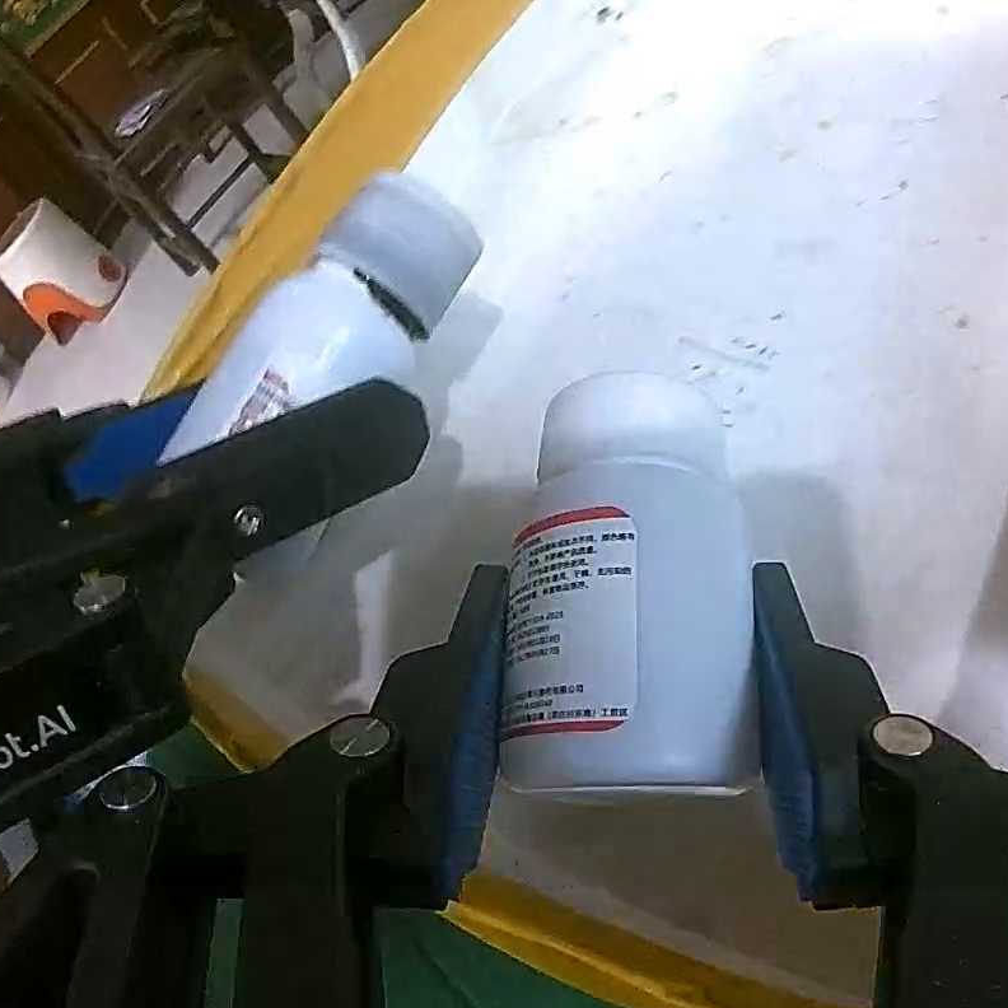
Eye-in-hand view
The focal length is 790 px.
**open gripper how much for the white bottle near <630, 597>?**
My estimate is 1.3 inches.

